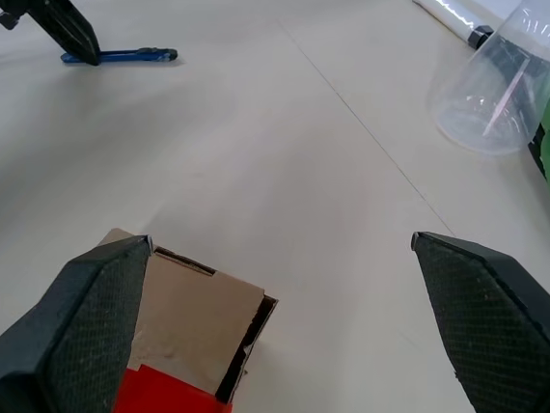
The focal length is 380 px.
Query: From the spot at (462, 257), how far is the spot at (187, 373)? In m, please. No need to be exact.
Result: My estimate is 0.11 m.
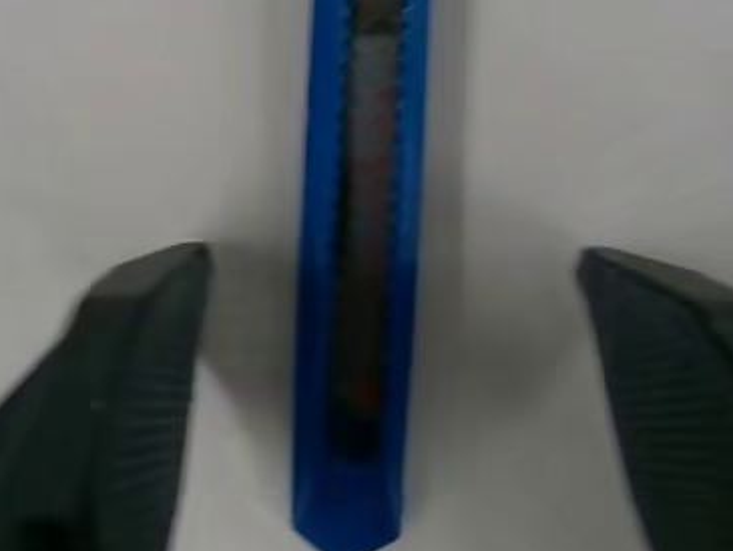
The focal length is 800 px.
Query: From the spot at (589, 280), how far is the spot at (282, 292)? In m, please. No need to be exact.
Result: My estimate is 0.04 m.
